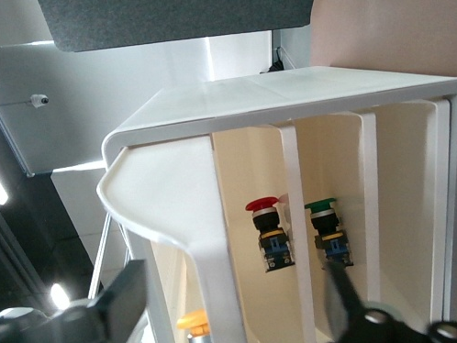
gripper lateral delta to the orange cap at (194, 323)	Left: 2.9 cm.
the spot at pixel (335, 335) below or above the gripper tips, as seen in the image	Below.
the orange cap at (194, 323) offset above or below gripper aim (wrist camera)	Down: 4.9 cm.
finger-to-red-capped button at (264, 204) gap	23.1 cm.
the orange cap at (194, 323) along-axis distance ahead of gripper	5.0 cm.
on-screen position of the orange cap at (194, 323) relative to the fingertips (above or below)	Below.
